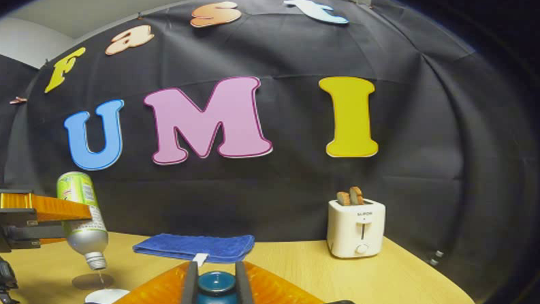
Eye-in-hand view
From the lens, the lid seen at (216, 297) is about 90 mm away.
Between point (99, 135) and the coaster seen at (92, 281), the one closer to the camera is the coaster seen at (92, 281).
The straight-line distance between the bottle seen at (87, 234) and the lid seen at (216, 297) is 215 mm.
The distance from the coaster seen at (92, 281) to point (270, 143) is 604 mm.
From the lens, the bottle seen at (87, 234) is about 162 mm away.
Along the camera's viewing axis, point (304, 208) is 571 mm out.
